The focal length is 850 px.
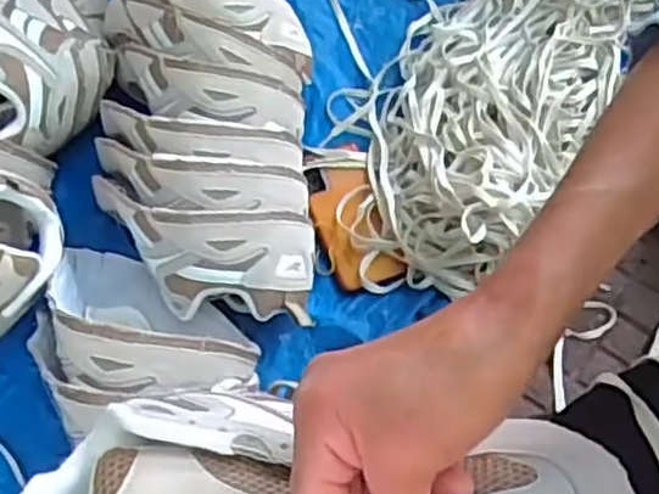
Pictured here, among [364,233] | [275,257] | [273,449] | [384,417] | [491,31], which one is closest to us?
[384,417]

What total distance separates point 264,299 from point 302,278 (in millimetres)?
42

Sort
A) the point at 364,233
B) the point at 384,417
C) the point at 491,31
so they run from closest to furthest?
the point at 384,417
the point at 364,233
the point at 491,31

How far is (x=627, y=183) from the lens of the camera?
0.308m

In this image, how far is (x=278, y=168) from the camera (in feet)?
2.452

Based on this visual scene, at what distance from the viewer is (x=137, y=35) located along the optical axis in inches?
33.65

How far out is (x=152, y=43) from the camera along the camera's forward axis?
32.74 inches

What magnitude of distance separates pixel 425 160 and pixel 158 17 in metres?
0.286

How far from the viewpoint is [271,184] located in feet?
2.413

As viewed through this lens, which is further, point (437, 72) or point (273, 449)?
point (437, 72)

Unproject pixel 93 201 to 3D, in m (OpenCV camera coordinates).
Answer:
(-0.233, -0.045, 0.848)

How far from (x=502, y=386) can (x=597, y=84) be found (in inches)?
26.33

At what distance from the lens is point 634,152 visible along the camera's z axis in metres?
0.314

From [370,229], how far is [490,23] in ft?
0.905

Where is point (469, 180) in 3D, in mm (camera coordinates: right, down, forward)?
(128, -60, 771)

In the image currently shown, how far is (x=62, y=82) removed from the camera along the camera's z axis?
2.670ft

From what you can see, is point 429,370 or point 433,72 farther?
point 433,72

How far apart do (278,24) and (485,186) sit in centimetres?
25.1

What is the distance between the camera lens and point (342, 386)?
11.12 inches

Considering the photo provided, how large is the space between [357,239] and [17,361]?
1.078 feet

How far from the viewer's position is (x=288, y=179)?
754 millimetres

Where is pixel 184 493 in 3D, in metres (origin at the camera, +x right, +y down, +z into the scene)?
(-0.054, 0.092, 0.323)

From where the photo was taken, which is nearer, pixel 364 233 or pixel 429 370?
pixel 429 370
